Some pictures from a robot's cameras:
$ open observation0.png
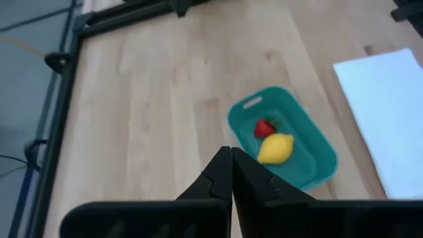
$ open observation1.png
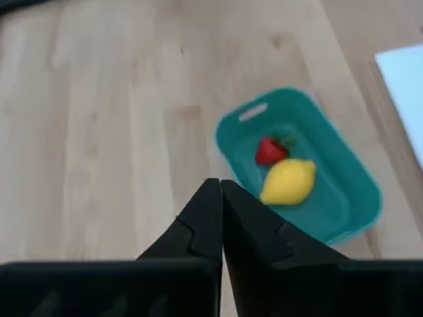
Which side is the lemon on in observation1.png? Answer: right
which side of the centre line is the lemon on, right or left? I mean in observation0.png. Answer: right
